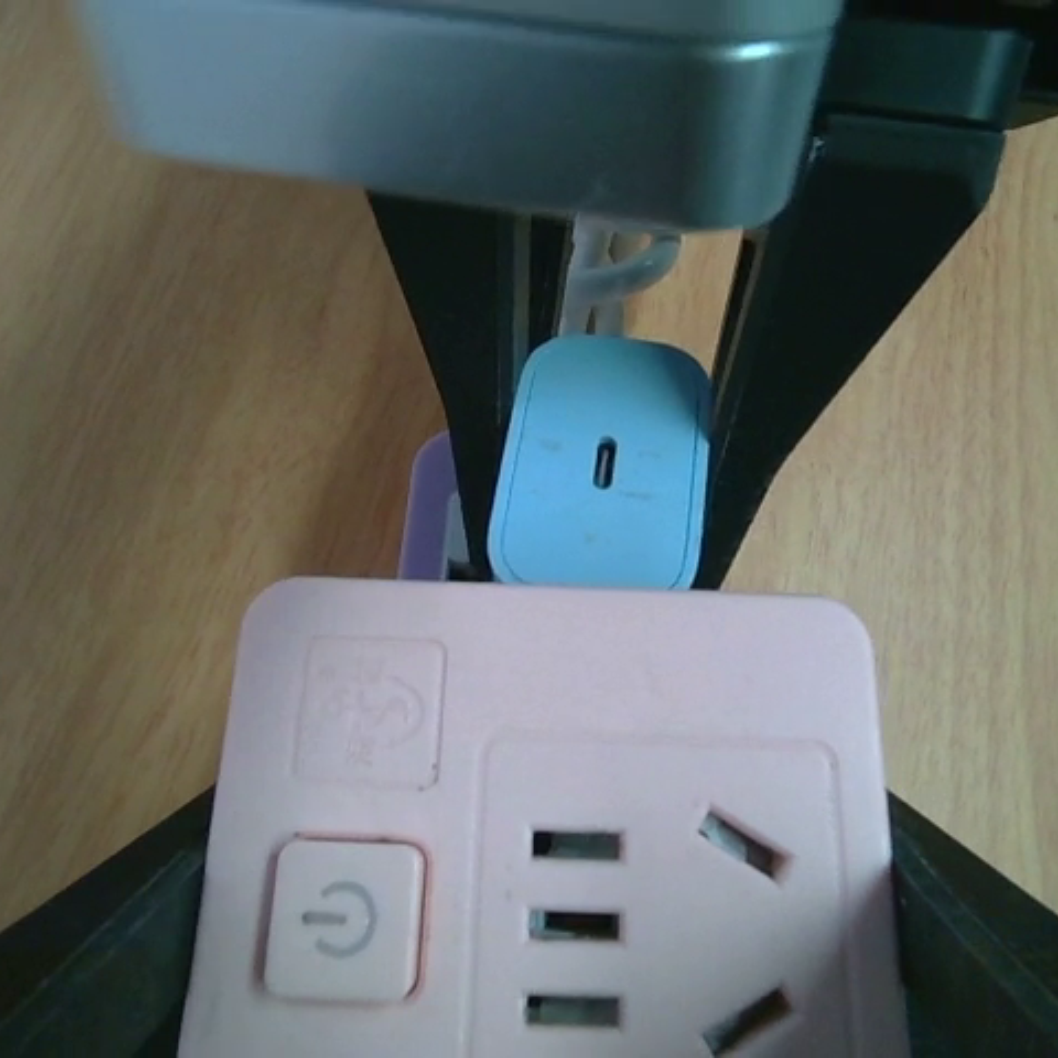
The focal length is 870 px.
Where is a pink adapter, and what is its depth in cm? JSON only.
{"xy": [527, 821], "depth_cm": 7.4}
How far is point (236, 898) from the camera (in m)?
0.073
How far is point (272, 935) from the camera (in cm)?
7.1
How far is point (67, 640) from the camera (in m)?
0.177
